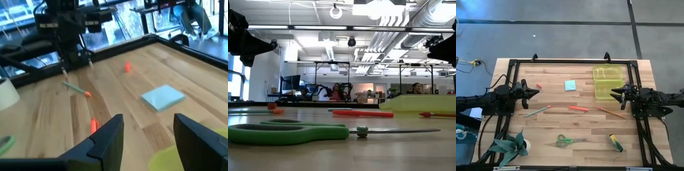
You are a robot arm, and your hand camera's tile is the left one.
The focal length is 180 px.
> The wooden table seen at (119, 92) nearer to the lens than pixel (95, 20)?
yes
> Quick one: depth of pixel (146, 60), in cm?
around 63.7cm
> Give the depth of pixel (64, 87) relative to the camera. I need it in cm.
around 61.4cm
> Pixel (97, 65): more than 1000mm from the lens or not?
no
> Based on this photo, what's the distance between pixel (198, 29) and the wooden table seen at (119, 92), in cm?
around 330.2cm
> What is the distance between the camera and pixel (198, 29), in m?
around 3.192m
